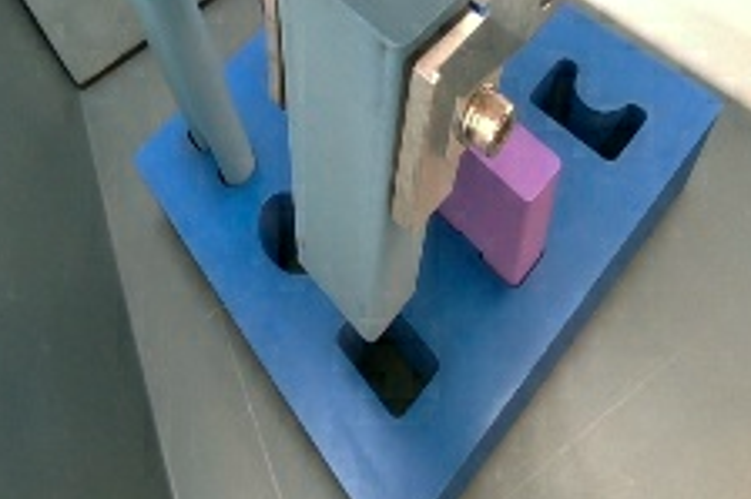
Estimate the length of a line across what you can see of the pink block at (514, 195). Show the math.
Actual size ≈ 5.4 cm
Edges: (470, 240), (555, 155)
Size in pixels = √((555 - 470)² + (240 - 155)²) = 120 px
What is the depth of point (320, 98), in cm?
14.2
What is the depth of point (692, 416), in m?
0.249
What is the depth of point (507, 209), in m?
0.212
